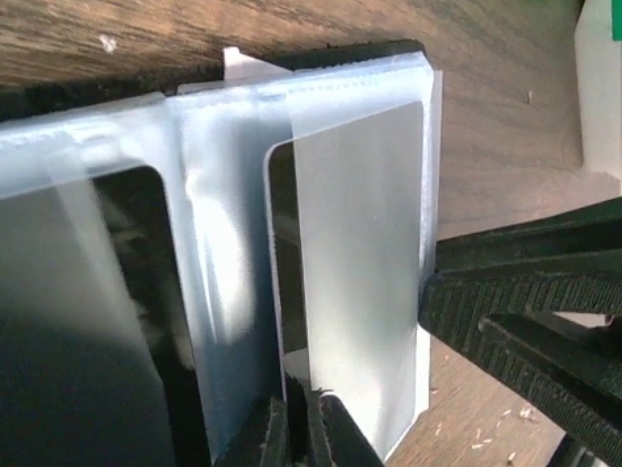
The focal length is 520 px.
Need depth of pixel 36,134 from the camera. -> About 5.3 cm
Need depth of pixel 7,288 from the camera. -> About 5.5 cm
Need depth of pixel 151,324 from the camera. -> About 6.9 cm
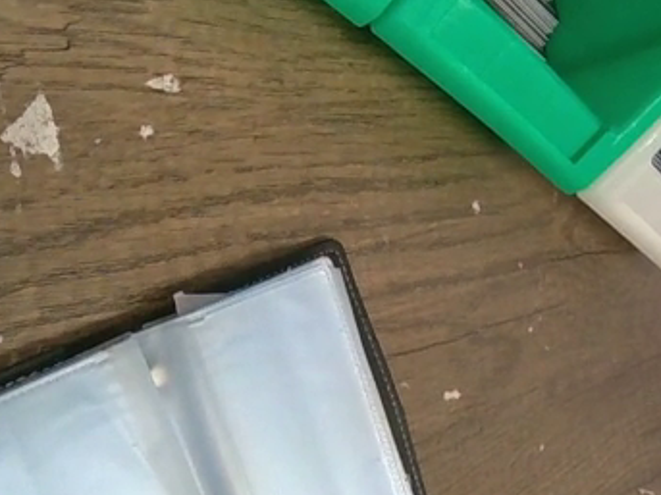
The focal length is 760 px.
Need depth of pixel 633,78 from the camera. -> About 29.9 cm
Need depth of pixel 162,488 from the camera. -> About 18.1 cm
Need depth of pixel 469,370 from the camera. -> About 28.5 cm
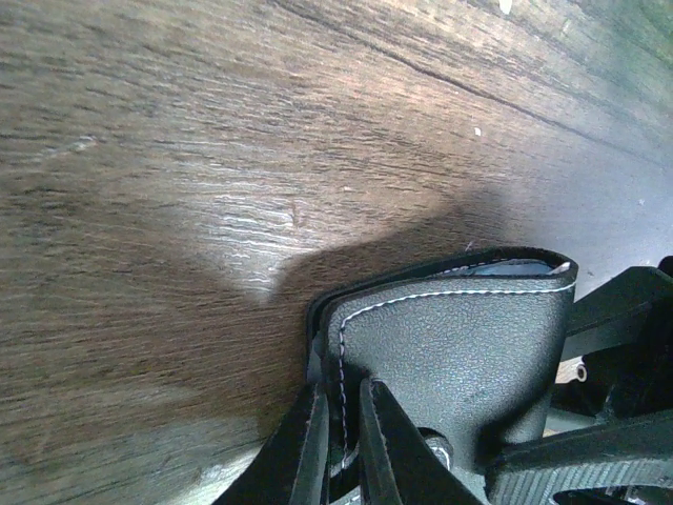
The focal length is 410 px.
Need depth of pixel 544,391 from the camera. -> About 11.1 cm
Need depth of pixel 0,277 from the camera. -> About 5.4 cm
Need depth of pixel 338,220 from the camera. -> About 8.7 cm
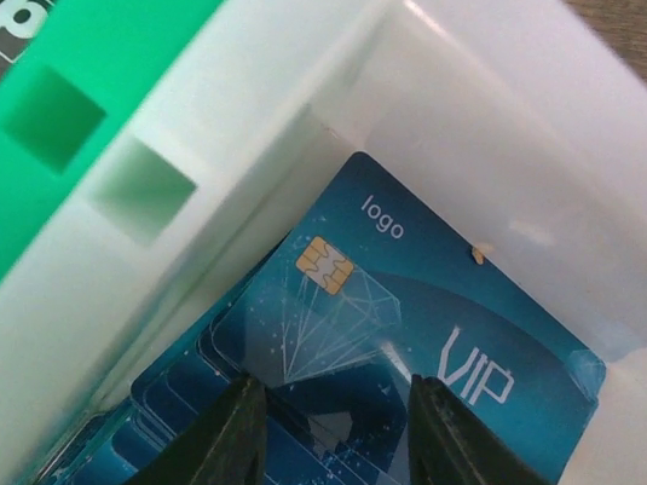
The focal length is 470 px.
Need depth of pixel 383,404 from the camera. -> About 10.1 cm
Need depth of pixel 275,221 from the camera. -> About 11.6 cm
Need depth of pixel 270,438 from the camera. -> About 9.6 cm
